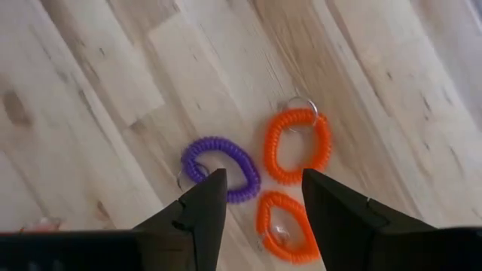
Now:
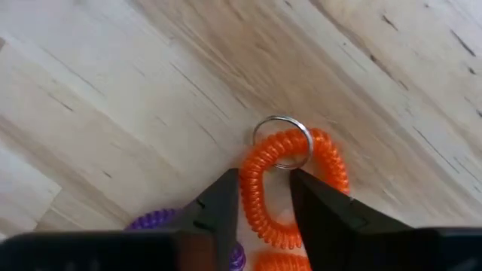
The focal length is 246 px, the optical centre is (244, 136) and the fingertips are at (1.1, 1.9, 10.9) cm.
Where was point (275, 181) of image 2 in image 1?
[286, 138]
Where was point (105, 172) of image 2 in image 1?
[198, 104]
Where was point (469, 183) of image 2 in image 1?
[409, 184]
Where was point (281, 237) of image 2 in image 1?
[284, 178]
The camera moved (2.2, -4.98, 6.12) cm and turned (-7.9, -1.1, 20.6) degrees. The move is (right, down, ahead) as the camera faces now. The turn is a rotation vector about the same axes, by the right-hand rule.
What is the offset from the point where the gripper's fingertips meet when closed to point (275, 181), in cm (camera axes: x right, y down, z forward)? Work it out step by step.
Same point in image 1: (286, 138)
Lens distortion: small
Corrected for the turn = (286, 138) rotated by (7.9, 1.1, -20.6) degrees = (283, 89)
Shift in y = 89 - 181 = -92 px
Pixels from centre = 89 - 136 = -47 px
Depth = (focal length * move down - pixels from centre * move ahead) / shift = (246 * (-4.98) - (-47) * 6.12) / (-92) = (-1225.08 - (-287.64)) / (-92) = -937.44 / (-92) = 10.2 cm
Right of the camera = (x - centre x) * depth / focal length = (275 - 244) * 10.2 / 246 = 1.3 cm
Down from the camera = (y - centre y) * depth / focal length = (181 - 136) * 10.2 / 246 = 1.9 cm
Offset = (right, down, depth) - fingertips = (1.3, 1.9, 10.2) - (1.1, 1.9, 10.9) = (0.2, 0.0, -0.7) cm
Is that point where the fingertips would close? yes
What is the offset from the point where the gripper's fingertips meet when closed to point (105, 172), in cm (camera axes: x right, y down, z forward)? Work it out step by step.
Same point in image 1: (198, 104)
Lens distortion: small
Corrected for the turn = (198, 104) rotated by (7.9, 1.1, -20.6) degrees = (187, 88)
Shift in y = 88 - 172 = -84 px
Pixels from centre = 88 - 136 = -48 px
Depth = (focal length * move down - pixels from centre * move ahead) / shift = (246 * (-4.98) - (-48) * 6.12) / (-84) = (-1225.08 - (-293.76)) / (-84) = -931.32 / (-84) = 11.1 cm
Right of the camera = (x - centre x) * depth / focal length = (105 - 244) * 11.1 / 246 = -6.3 cm
Down from the camera = (y - centre y) * depth / focal length = (172 - 136) * 11.1 / 246 = 1.6 cm
Offset = (right, down, depth) - fingertips = (-6.3, 1.6, 11.1) - (1.1, 1.9, 10.9) = (-7.4, -0.3, 0.2) cm
Is that point where the fingertips would close? no
